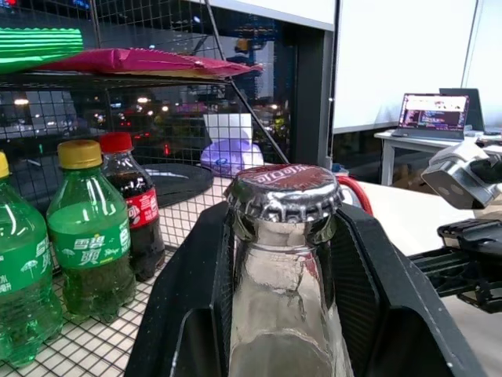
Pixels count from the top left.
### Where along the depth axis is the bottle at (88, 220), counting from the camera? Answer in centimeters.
24.2 cm

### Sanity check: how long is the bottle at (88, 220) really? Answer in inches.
6.1 in

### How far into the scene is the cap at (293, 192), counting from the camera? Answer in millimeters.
69 mm

